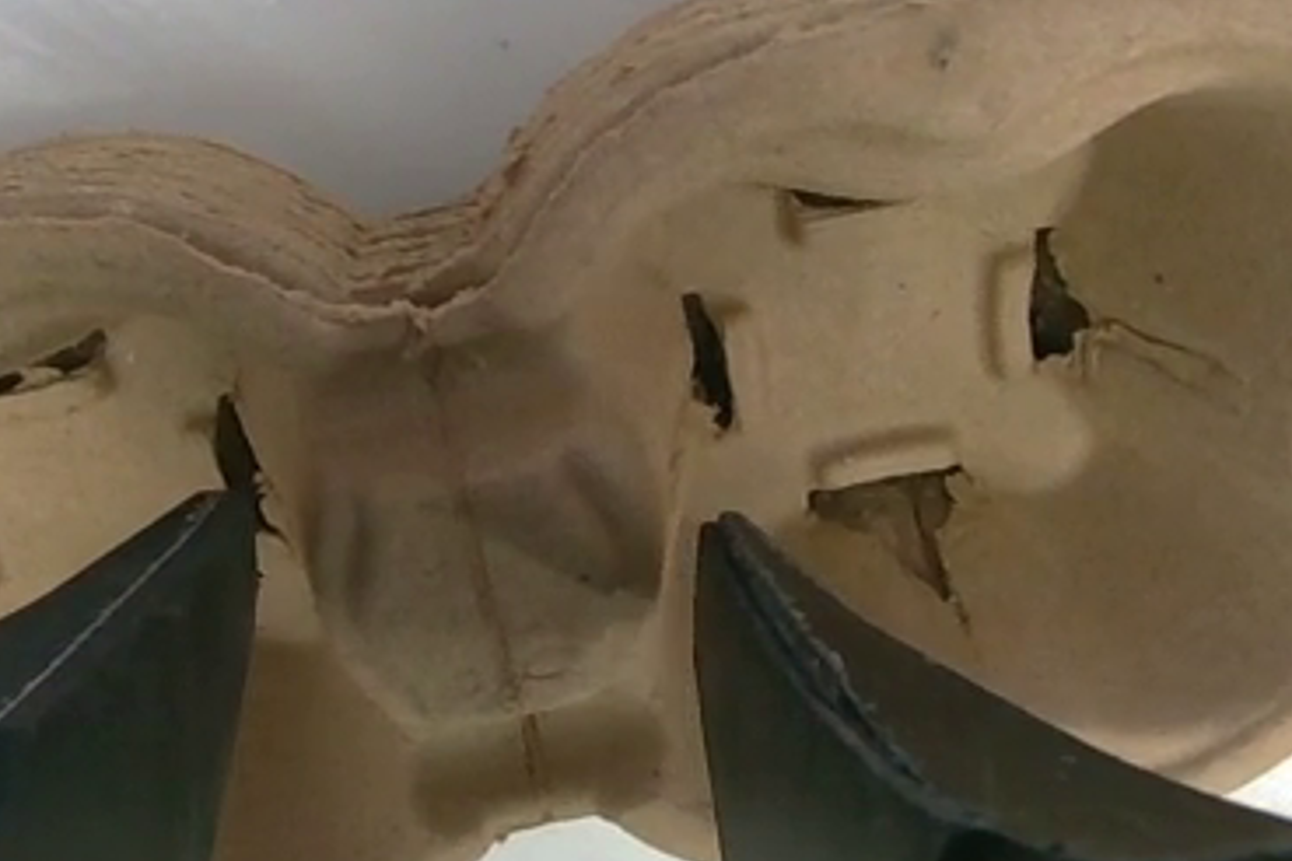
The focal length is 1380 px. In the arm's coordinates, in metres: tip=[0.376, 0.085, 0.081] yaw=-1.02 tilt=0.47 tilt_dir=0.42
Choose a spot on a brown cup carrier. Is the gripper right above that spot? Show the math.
Brown cup carrier: pixel (1115, 323)
Going straight down, the gripper lands at: (468, 534)
Error right in the picture: about 0.082 m
Error up in the picture: about 0.012 m
Picture right, in the arm's axes = (cos(yaw), sin(yaw)) = (cos(-1.02), sin(-1.02)) = (0.523, -0.852)
Picture up, in the arm's axes = (-sin(yaw), cos(yaw)) = (0.852, 0.523)
Move = error right * picture right + error up * picture up = 0.082 * (0.523, -0.852) + 0.012 * (0.852, 0.523) = (0.053, -0.064) m
Target = tip + move = (0.376, 0.085) + (0.053, -0.064) = (0.429, 0.021) m
Length of the move = sqrt(0.053^2 + (-0.064)^2) = 0.083 m
Lined up (within 0.02 m)? 0.083 >= 0.02, so no
